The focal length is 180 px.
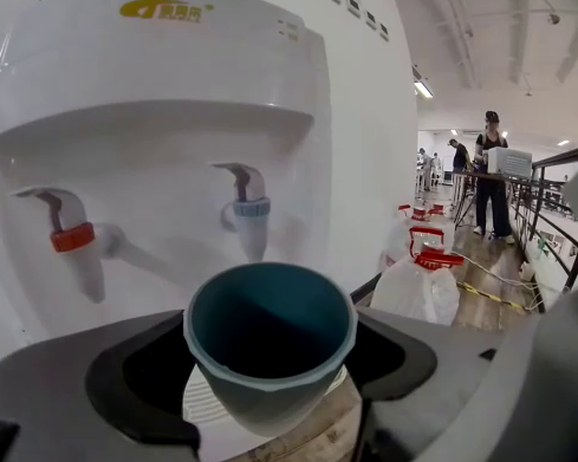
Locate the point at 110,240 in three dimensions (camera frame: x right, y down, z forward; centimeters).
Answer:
(-13.9, 1.0, 10.1)

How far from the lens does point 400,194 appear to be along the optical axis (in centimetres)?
96.7

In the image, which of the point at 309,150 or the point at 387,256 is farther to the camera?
the point at 387,256

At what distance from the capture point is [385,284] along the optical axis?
494 mm

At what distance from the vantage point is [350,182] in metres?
0.660

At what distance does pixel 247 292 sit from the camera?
100 mm

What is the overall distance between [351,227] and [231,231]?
2.164 ft

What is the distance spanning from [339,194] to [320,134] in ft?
1.684

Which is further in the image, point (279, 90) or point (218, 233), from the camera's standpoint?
point (218, 233)

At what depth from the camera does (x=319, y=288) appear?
95 mm

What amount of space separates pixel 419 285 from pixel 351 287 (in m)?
0.518

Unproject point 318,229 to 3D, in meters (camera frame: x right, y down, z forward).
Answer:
(0.030, -0.001, 0.183)

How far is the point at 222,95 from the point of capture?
0.304 ft

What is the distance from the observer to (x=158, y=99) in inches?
2.85

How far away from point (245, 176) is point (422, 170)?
6794 millimetres

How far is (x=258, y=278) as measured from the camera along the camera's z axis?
10.0cm

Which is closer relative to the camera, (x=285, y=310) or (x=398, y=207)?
(x=285, y=310)
